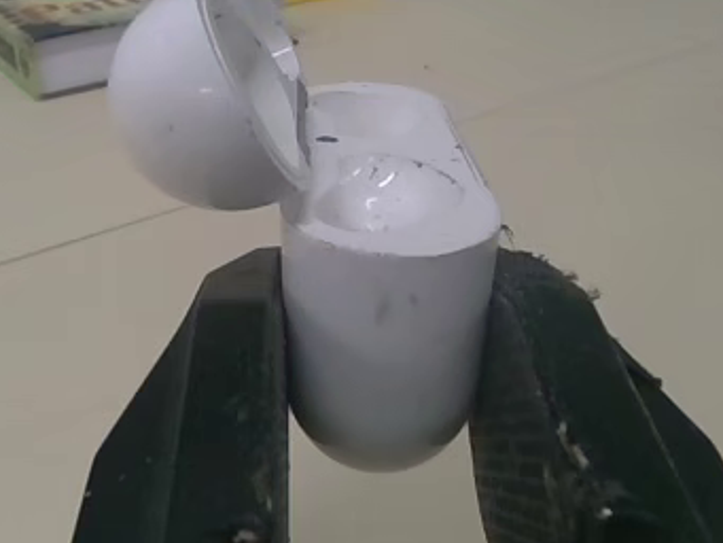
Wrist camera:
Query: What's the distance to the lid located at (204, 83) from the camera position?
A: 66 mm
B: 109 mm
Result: A
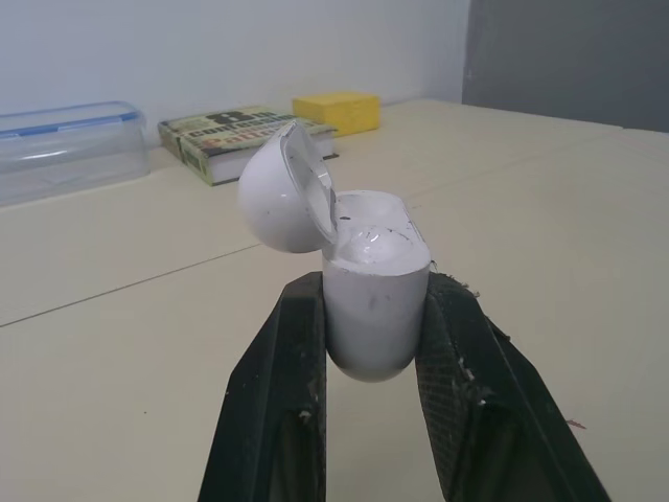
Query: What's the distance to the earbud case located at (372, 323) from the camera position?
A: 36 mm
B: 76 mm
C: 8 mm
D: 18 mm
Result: B
